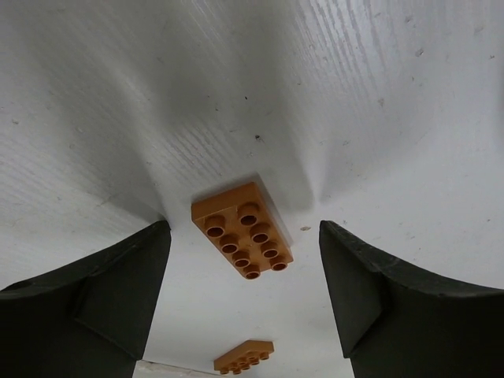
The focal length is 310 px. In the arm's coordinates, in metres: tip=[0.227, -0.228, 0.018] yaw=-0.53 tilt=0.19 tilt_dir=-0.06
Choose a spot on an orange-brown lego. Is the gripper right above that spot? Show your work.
Orange-brown lego: pixel (235, 218)
Spot straight below the gripper: (242, 227)
Gap right in the image ≈ -0.003 m
Gap up in the image ≈ 0.009 m
Image right, in the arm's axes = (cos(yaw), sin(yaw)) = (cos(-0.53), sin(-0.53)) = (0.863, -0.506)
Image up, in the arm's axes = (-sin(yaw), cos(yaw)) = (0.506, 0.863)
Move = gap right × image right + gap up × image up = -0.003 × (0.863, -0.506) + 0.009 × (0.506, 0.863) = (0.002, 0.009) m
Goal = tip + move = (0.227, -0.228) + (0.002, 0.009) = (0.229, -0.219) m
Length of the move = √(0.002² + 0.009²) = 0.009 m
Lined up (within 0.02 m)? 0.009 < 0.02, so yes
